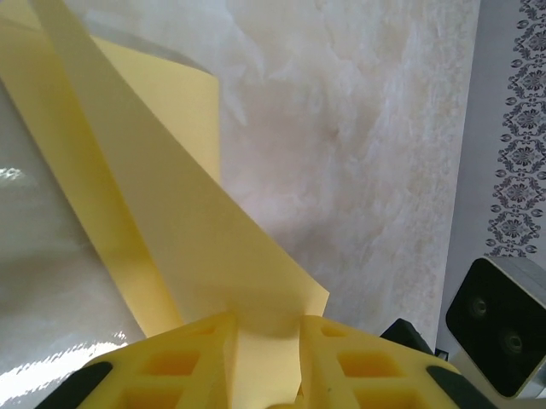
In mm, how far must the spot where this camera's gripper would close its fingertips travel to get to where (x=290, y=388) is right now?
34

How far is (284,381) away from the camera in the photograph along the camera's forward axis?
0.112 metres

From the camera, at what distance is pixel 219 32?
13.4 centimetres

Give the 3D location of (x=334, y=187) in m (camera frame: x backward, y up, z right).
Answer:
(-0.221, 0.013, 0.044)

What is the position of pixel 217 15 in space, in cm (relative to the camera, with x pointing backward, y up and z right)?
(-13.2, 7.6, -2.0)

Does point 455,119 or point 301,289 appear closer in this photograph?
point 301,289

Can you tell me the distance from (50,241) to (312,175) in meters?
0.139

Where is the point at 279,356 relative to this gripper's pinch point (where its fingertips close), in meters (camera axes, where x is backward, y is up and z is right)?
(-0.012, -0.013, 0.003)

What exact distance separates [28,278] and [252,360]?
0.069 m

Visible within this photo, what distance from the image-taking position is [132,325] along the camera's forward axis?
0.123 meters

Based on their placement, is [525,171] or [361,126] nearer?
[361,126]

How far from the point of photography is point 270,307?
3.79 inches

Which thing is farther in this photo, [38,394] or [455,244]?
[455,244]

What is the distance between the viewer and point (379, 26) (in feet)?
0.792

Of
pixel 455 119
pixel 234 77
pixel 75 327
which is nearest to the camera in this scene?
pixel 75 327

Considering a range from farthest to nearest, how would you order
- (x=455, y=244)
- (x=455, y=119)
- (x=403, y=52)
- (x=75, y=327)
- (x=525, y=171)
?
(x=455, y=244), (x=525, y=171), (x=455, y=119), (x=403, y=52), (x=75, y=327)

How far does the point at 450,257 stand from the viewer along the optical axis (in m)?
0.609

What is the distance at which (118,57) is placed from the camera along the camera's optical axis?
10.4cm

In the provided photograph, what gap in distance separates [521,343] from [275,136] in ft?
0.423

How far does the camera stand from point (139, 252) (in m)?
0.114

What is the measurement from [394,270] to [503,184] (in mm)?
351

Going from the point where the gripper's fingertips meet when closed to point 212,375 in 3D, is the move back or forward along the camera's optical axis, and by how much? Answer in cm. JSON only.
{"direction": "back", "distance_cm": 3.4}

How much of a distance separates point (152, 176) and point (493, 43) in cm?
63.5

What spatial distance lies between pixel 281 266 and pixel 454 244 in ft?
1.998

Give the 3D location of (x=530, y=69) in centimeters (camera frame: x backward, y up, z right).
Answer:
(-50.1, 20.8, 39.6)

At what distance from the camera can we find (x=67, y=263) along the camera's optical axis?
103 millimetres

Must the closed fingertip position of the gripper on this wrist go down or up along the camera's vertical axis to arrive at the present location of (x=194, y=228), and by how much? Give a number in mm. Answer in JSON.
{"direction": "up", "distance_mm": 29}
